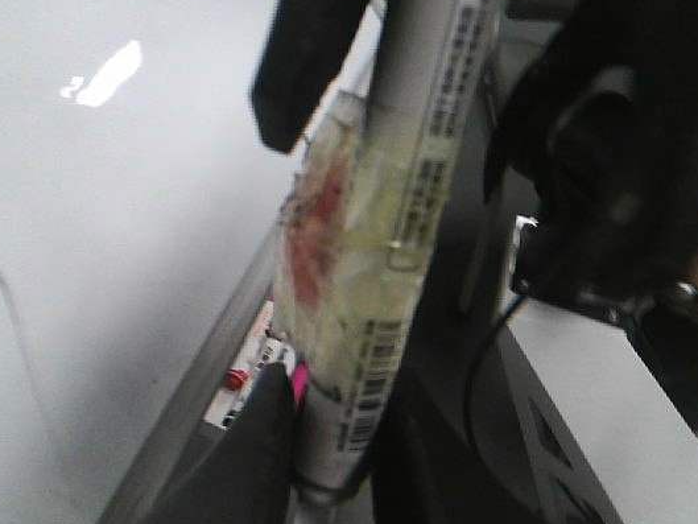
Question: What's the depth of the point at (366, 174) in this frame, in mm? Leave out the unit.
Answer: 83

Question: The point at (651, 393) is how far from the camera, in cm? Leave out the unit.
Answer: 52.6

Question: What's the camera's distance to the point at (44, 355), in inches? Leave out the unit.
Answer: 10.5

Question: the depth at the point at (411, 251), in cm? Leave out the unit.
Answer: 9.1

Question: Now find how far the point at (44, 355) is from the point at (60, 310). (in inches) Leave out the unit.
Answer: 0.8

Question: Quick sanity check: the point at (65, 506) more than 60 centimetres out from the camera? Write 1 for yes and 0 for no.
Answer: 0

